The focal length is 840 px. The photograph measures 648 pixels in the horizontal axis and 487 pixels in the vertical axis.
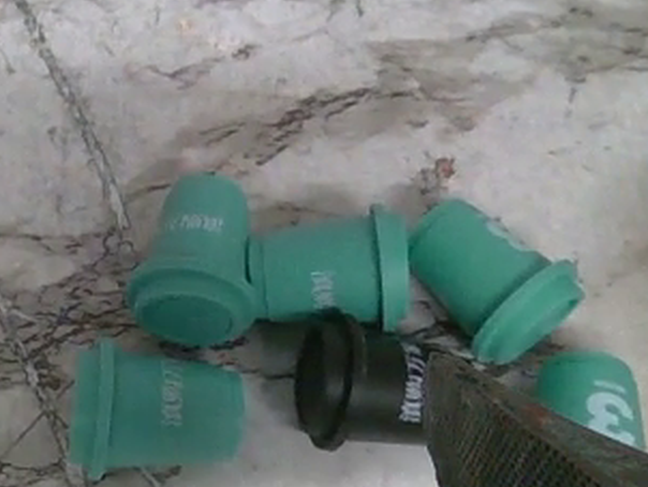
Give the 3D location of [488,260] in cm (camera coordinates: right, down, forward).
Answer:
(4.3, 0.5, 23.7)

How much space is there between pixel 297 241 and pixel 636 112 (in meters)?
0.140

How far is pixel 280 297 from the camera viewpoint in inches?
9.07

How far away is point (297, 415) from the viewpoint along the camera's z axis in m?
0.239

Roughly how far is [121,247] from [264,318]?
0.052 meters

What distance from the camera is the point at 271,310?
232 mm

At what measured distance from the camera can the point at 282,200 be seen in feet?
0.880

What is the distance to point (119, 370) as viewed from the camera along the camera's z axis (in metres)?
0.207

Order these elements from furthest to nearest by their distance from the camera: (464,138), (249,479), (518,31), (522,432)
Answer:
(518,31)
(464,138)
(249,479)
(522,432)

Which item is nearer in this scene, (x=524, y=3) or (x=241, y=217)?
(x=241, y=217)

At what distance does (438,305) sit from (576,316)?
1.65 inches

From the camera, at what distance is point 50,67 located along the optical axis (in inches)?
10.89

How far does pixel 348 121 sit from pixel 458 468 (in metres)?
0.169

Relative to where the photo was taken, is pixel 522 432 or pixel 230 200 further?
pixel 230 200

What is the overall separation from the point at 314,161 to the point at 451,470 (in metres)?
0.154

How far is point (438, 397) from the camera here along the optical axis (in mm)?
146

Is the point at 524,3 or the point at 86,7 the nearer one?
the point at 86,7

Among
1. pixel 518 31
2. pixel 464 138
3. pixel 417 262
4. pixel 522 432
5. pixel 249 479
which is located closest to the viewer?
pixel 522 432

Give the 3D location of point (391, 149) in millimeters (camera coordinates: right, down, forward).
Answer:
(21, -31, 283)

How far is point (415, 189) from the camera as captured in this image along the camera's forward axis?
27.8 cm

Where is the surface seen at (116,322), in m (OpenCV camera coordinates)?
(-0.061, 0.023, 0.242)

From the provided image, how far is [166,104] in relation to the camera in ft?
0.910
